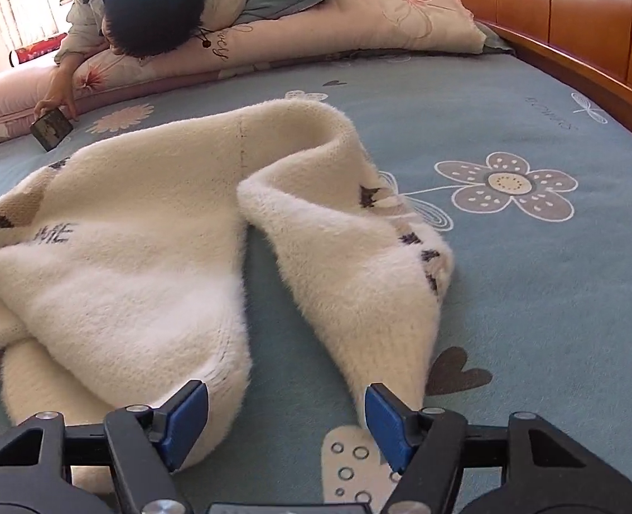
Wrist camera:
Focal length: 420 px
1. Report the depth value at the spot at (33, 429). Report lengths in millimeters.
68 millimeters or so.
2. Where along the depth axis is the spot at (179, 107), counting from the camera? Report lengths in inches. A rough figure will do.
About 28 inches.
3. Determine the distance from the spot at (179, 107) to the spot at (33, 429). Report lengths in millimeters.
That's roughly 752 millimeters.
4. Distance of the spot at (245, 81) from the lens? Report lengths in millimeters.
Somewhere near 802 millimeters.
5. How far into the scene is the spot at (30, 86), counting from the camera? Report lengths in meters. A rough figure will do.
Looks like 0.82 meters.
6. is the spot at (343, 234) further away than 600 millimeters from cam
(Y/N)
N
